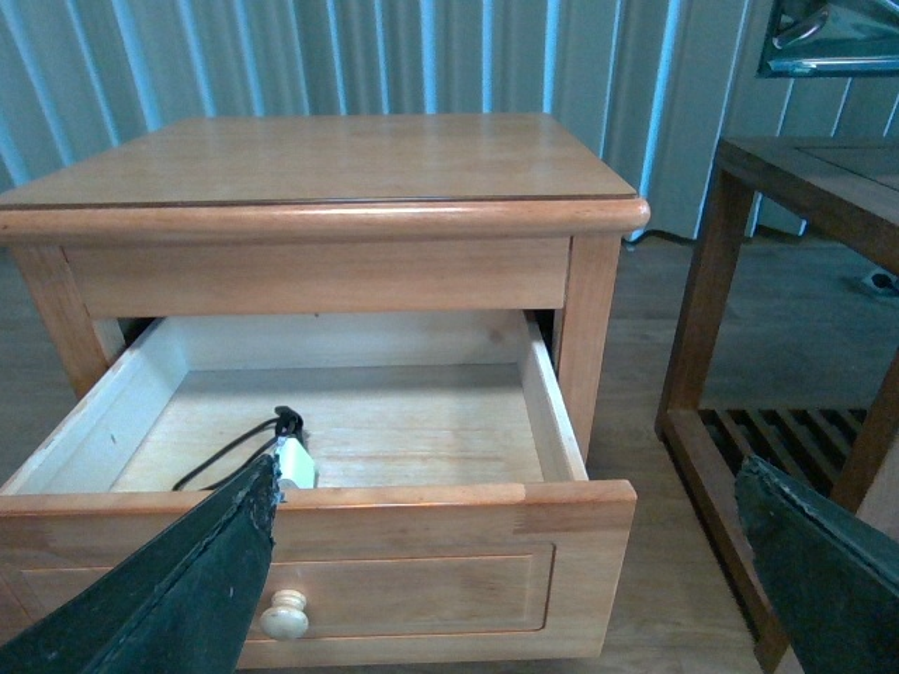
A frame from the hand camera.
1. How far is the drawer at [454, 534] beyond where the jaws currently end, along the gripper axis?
Roughly 12.5 centimeters ahead of the tips.
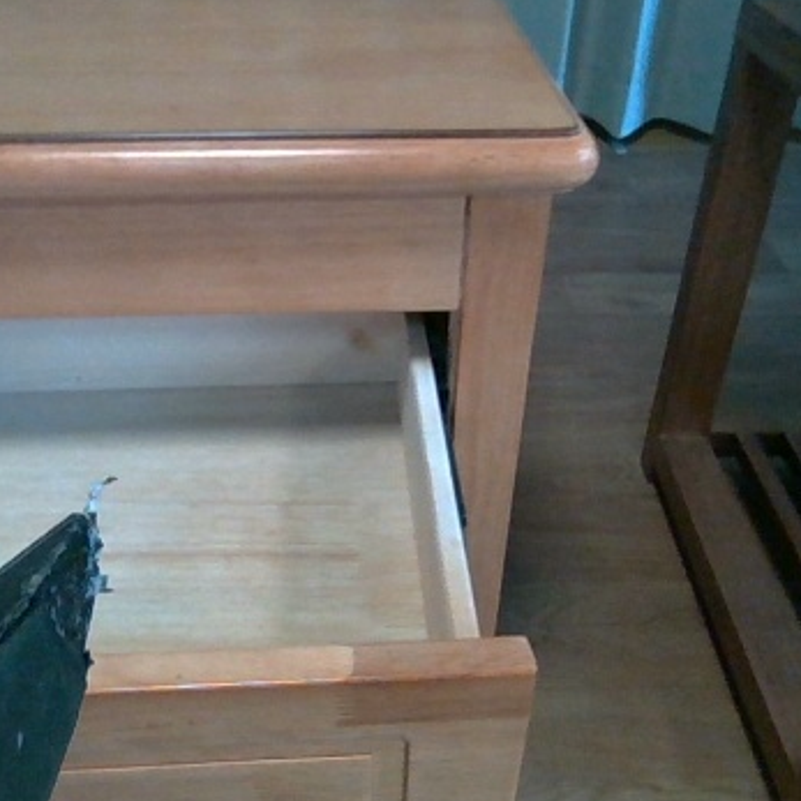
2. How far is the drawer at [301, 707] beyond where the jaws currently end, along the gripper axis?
Roughly 11.0 centimeters ahead of the tips.
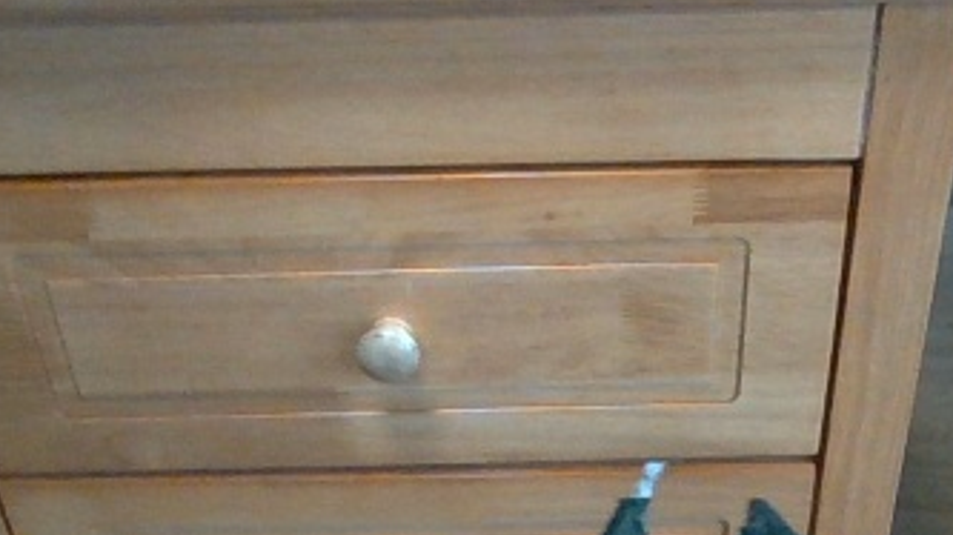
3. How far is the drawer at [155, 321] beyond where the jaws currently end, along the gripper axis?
Roughly 31.8 centimeters ahead of the tips.
